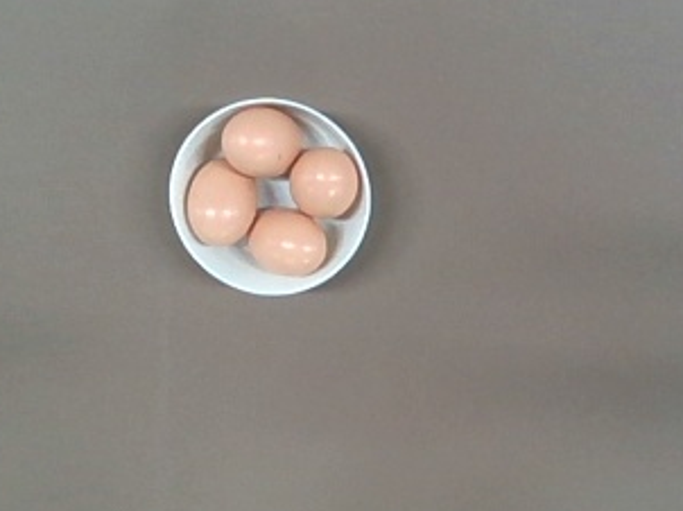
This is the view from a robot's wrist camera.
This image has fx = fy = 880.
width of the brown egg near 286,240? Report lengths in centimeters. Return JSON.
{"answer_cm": 4.6}
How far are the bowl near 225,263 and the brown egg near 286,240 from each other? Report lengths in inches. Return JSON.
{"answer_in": 1.7}
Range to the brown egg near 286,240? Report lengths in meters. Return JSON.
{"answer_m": 0.527}
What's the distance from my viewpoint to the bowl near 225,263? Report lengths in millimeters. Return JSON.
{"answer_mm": 540}
